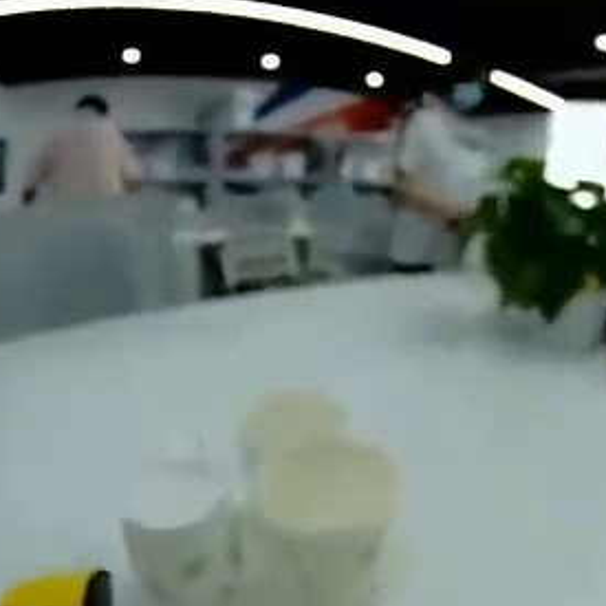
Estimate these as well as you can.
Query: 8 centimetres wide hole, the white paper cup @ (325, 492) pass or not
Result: yes
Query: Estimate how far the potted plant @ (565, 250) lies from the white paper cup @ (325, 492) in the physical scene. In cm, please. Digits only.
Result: 55.0
